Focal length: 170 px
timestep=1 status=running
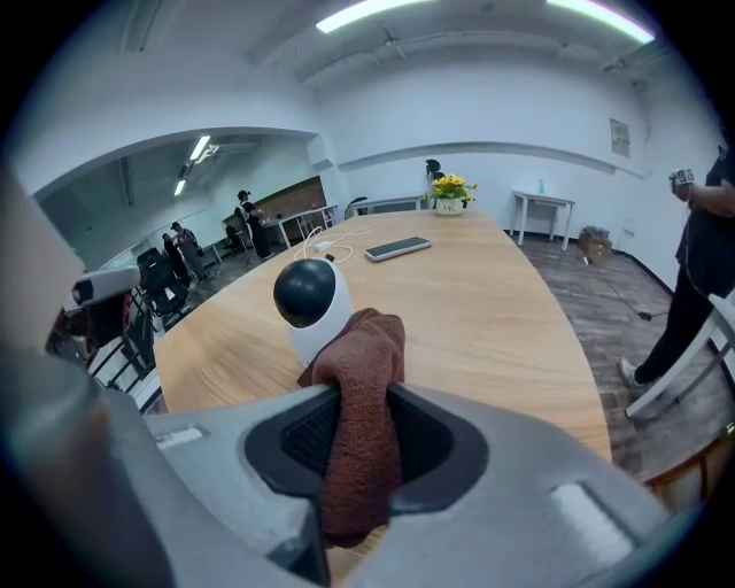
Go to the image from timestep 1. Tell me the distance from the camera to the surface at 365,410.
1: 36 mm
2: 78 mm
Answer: 2: 78 mm
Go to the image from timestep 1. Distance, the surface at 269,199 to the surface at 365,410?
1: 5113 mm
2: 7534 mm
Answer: 1: 5113 mm
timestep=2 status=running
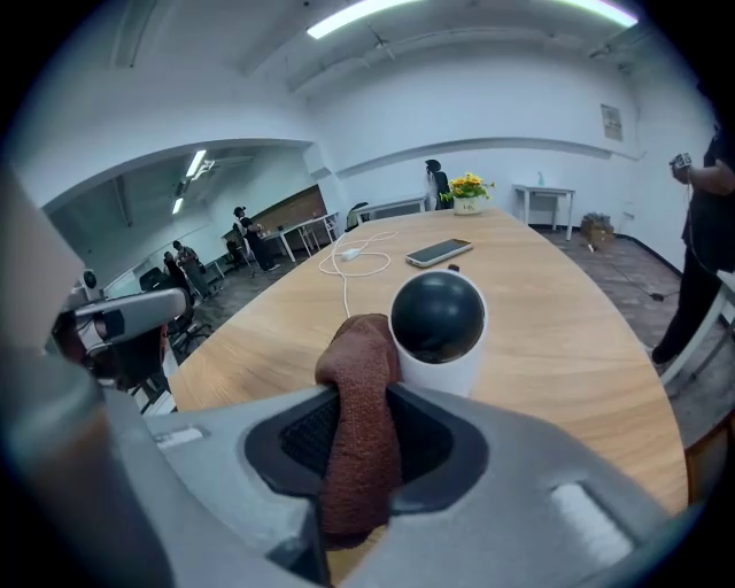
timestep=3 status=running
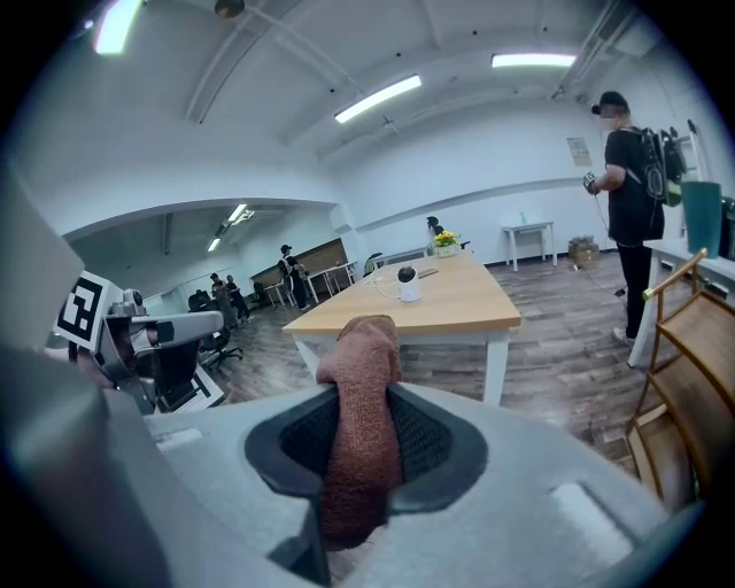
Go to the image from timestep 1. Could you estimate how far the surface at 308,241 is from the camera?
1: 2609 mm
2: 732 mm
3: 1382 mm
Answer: 2: 732 mm
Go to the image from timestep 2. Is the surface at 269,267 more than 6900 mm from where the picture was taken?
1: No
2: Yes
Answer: 1: No
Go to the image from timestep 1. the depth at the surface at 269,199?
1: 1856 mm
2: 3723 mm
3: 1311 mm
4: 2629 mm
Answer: 2: 3723 mm
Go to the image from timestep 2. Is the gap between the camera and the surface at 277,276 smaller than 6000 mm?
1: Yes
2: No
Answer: 1: Yes
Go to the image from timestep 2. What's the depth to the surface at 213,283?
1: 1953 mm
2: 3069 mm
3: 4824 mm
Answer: 3: 4824 mm
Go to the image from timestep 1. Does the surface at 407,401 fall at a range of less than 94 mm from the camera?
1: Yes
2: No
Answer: 1: Yes
